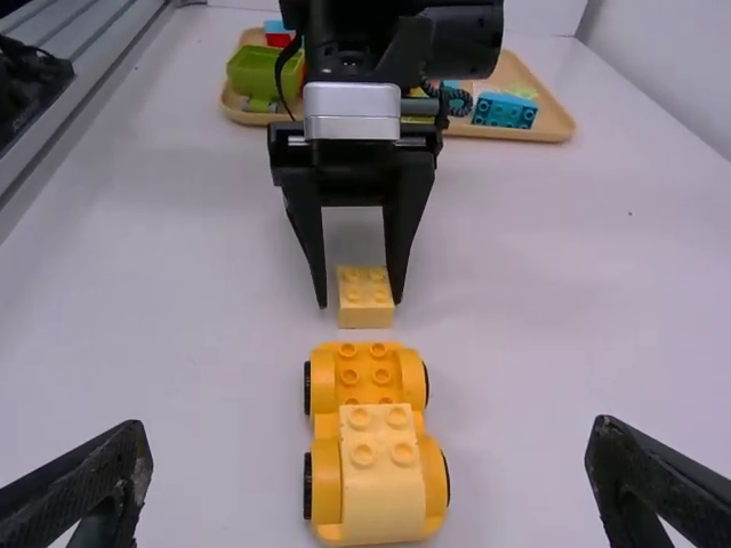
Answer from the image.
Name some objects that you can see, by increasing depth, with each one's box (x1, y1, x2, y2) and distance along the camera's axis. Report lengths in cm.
1. green toy bucket: [226, 45, 304, 103], 40.6 cm
2. blue toy block: [472, 92, 539, 130], 46.1 cm
3. wooden tray: [220, 27, 576, 143], 50.1 cm
4. red toy block: [266, 33, 292, 48], 52.5 cm
5. blue toy block: [264, 19, 290, 34], 54.1 cm

